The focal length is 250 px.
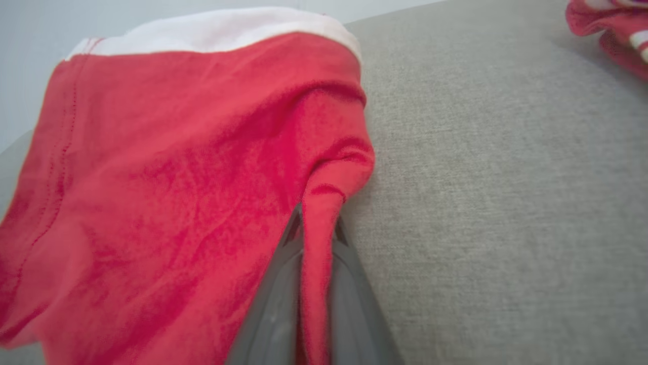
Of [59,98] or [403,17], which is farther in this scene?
[403,17]

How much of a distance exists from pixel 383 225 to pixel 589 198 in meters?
0.082

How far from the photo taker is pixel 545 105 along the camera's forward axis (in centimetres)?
12.7

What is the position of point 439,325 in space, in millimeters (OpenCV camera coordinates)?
(41, 45, 88)

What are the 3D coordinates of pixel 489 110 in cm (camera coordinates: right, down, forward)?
(9.0, -4.9, 13.4)

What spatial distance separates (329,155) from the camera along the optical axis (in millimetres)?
100

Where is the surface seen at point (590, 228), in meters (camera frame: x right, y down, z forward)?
(0.100, 0.011, 0.090)

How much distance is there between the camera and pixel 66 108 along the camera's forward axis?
0.116 meters

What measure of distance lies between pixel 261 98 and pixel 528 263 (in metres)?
0.122

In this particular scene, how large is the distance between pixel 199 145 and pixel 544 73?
0.194 metres

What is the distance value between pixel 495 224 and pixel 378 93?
112mm

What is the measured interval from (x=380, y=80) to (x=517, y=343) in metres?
0.167

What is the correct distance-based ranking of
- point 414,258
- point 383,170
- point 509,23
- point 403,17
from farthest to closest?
point 403,17 → point 509,23 → point 383,170 → point 414,258

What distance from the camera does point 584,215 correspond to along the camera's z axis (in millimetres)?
93

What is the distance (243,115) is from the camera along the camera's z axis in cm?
10.3

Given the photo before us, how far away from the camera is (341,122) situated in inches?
3.98

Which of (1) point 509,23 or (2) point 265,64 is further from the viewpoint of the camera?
(1) point 509,23

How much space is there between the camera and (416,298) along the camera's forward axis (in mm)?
94

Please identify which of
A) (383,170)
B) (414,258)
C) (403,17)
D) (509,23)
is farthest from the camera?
(403,17)

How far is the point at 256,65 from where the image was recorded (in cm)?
10.6

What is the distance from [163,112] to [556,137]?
0.185 meters

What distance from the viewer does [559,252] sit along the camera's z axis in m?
0.089

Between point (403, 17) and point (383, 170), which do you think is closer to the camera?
point (383, 170)
